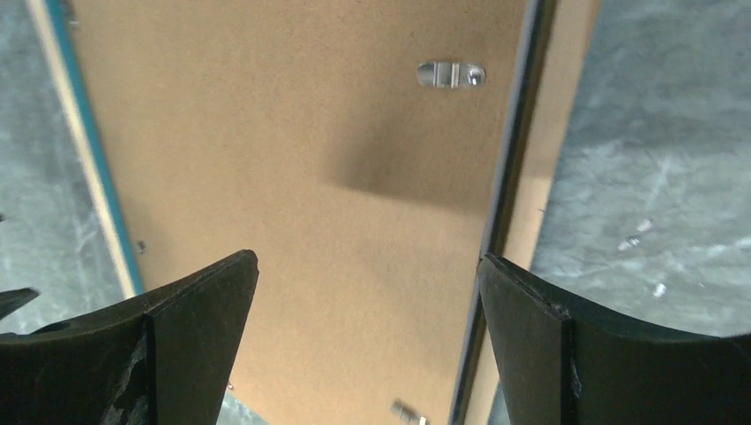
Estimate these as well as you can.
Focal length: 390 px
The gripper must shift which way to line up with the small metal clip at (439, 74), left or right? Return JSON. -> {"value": "right"}
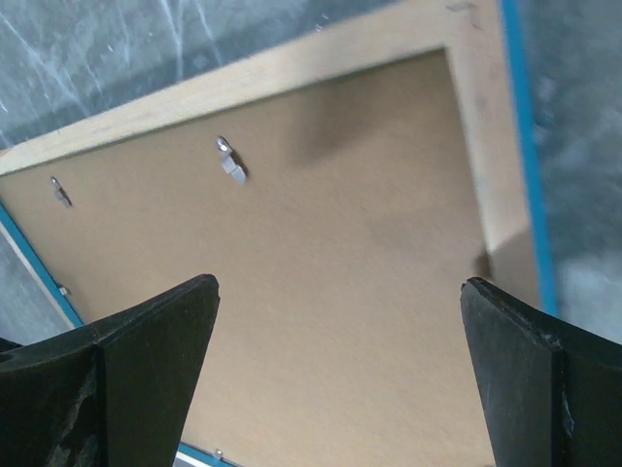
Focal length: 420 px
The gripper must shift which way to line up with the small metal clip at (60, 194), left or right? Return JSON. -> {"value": "left"}
